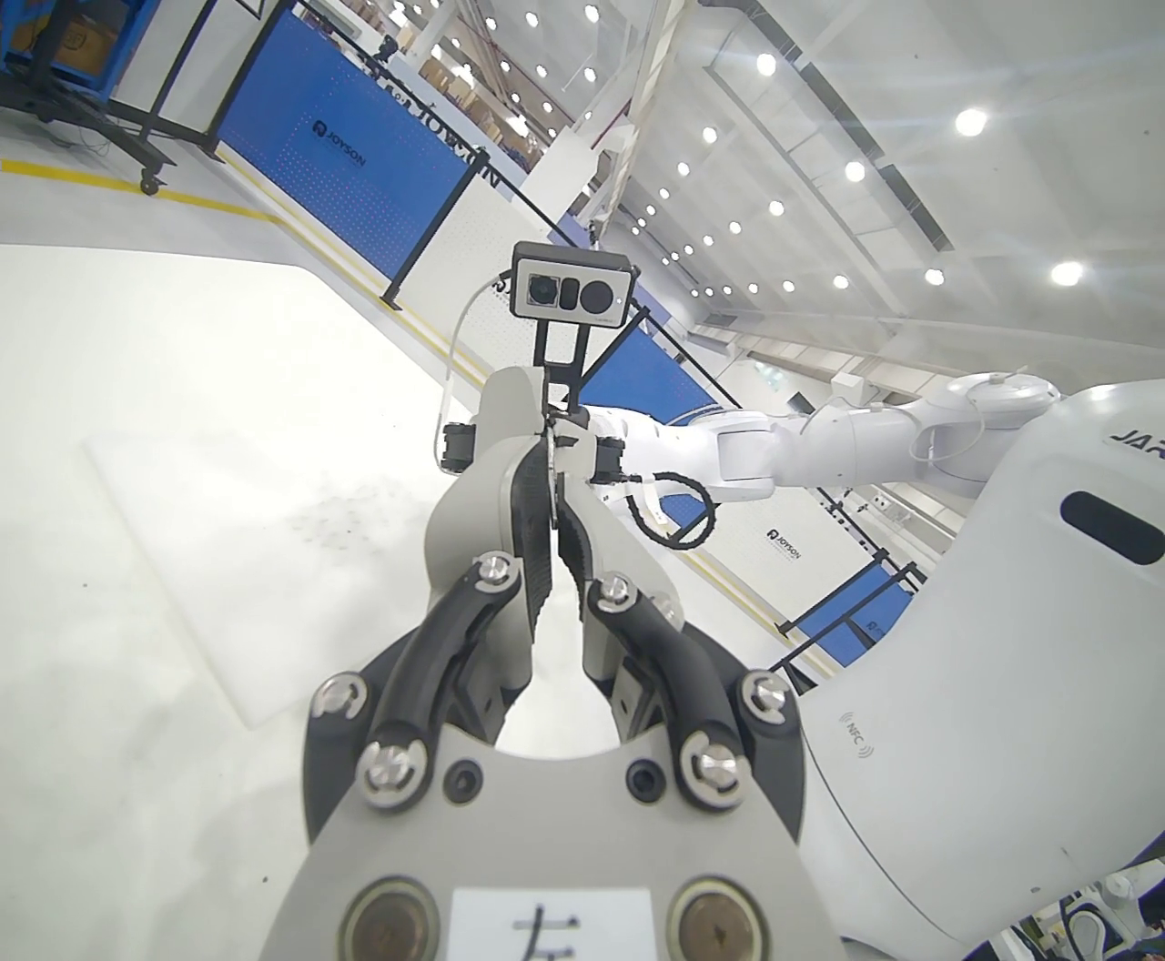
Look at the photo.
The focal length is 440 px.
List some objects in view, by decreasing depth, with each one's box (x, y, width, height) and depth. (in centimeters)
white partition panel: [705, 489, 165, 131], 366.8 cm
blue partition panel: [581, 329, 136, 197], 330.7 cm
white partition panel: [400, 179, 215, 191], 297.4 cm
ceiling light: [955, 107, 33, 30], 287.9 cm
blue partition panel: [220, 12, 246, 266], 272.7 cm
white partition panel: [115, 0, 160, 131], 227.9 cm

